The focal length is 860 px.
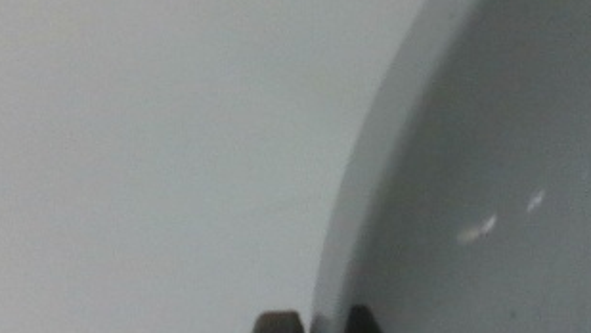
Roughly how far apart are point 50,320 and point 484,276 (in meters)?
0.13

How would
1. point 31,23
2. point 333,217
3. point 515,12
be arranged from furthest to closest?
point 333,217 > point 31,23 > point 515,12

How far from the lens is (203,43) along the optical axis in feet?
0.71

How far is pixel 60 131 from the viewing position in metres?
0.21

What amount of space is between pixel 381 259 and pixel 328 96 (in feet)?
0.33

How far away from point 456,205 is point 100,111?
0.375ft

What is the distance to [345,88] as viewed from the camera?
22.8 cm

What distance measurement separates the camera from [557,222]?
0.13 metres

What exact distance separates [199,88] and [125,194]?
0.03 meters

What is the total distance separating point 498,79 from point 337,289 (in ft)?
0.14

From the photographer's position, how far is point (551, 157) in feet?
0.42

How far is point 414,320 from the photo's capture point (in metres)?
0.13

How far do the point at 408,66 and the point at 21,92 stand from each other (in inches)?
3.86

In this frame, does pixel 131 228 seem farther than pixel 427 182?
Yes

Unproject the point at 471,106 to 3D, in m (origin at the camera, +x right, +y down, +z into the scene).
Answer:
(0.025, -0.009, 0.125)

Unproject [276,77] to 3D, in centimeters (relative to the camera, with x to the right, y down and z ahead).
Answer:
(-0.5, -2.3, 22.3)

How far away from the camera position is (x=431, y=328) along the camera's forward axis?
5.28 inches

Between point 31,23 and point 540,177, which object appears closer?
point 540,177

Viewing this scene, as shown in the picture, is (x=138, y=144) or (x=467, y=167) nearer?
(x=467, y=167)

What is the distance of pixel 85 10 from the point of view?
8.26 inches

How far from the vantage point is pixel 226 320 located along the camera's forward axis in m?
0.23

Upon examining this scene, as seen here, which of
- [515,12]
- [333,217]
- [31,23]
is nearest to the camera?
[515,12]

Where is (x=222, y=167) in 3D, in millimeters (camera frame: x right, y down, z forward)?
(-19, 0, 225)
